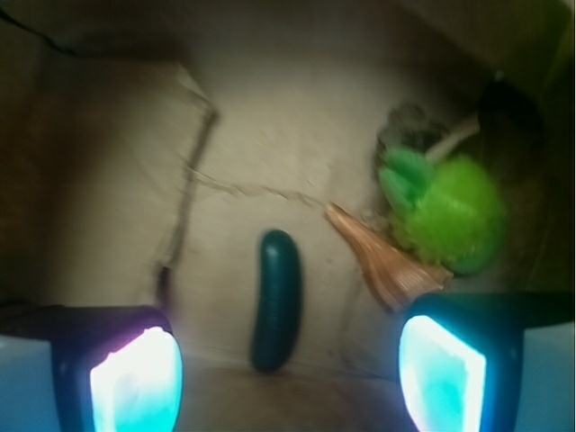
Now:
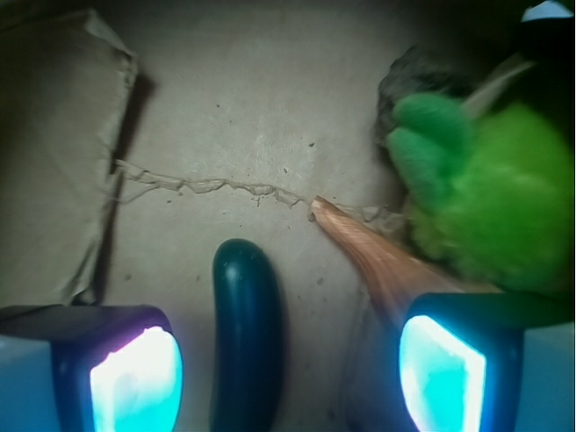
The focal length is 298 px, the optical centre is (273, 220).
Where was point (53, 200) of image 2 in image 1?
[142, 195]
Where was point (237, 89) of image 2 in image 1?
[277, 122]
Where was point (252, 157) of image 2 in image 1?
[286, 172]
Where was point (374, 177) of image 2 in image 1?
[371, 191]
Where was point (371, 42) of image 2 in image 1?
[376, 93]
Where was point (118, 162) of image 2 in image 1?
[191, 171]
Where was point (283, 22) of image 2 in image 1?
[314, 75]
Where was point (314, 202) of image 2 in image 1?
[329, 207]
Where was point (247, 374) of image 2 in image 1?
[279, 318]
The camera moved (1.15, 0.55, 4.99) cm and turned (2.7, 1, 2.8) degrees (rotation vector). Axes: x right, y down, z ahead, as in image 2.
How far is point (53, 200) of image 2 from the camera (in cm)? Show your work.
In image 1: (142, 195)
Lens distortion: too large to triangulate
Depth by eye ~ 11.5 cm
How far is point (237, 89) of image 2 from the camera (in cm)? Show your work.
In image 1: (277, 122)
Lens distortion: small
Without the rotation = (277, 122) rotated by (-2.7, -1, -2.8) degrees = (267, 137)
Parallax in y = 137 - 89 = 48 px
Pixels from centre = 137 - 220 = -83 px
Depth = (focal length * move down - pixels from centre * move ahead) / parallax = (298 * 0.55 - (-83) * 4.99) / 48 = (163.9 - (-414.17)) / 48 = 578.07 / 48 = 12.0 cm
